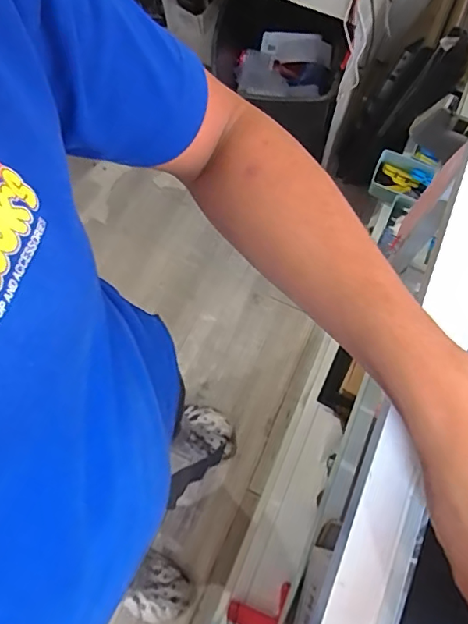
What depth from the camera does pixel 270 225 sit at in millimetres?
321

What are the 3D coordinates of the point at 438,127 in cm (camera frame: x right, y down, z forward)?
(36.3, -32.5, 82.0)

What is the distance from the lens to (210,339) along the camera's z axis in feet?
4.76

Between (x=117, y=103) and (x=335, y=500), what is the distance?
0.64 meters

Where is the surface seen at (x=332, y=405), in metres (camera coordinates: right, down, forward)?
(0.204, 0.181, 1.067)

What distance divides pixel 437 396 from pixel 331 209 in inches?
5.02

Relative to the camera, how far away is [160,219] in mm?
1504

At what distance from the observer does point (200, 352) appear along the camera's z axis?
1.44m

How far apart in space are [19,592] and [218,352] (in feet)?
3.81

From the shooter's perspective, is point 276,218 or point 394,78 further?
point 394,78

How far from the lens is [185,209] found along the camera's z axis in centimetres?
153.0

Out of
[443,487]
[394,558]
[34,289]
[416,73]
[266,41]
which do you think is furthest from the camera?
[266,41]

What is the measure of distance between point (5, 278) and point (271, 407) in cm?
121.9

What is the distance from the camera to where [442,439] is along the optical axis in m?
0.27

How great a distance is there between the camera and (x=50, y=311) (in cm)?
22.4

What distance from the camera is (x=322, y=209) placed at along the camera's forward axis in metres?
0.32

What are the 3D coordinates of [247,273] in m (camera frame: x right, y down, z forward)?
(0.042, -0.118, 1.466)

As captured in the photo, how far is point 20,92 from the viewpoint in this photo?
20.8cm

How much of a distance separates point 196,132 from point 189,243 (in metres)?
1.20

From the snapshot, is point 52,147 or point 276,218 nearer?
point 52,147

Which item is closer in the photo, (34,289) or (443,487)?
(34,289)

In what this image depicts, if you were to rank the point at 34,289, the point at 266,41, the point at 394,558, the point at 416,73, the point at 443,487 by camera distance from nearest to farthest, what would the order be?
the point at 34,289 → the point at 443,487 → the point at 394,558 → the point at 416,73 → the point at 266,41

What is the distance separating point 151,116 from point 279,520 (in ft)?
3.03
